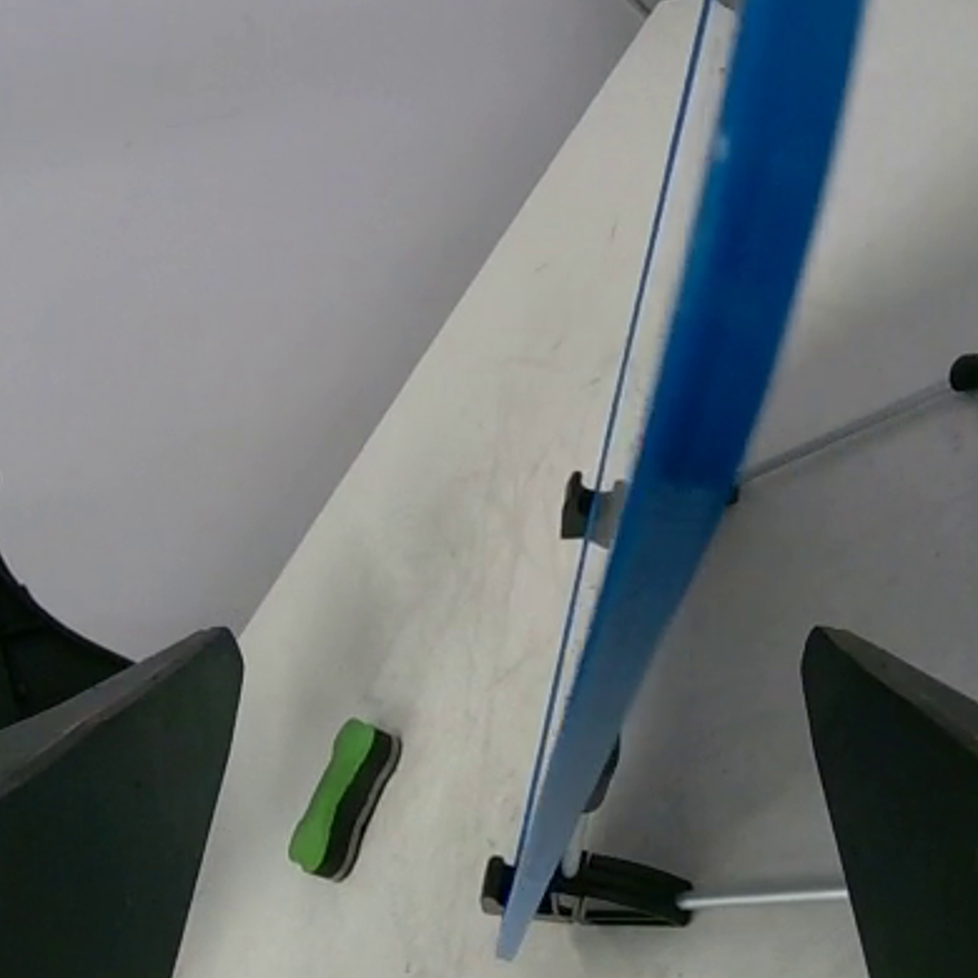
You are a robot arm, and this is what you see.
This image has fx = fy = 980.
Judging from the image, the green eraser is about 7.1 centimeters long.
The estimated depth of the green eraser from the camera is 44.4 centimeters.
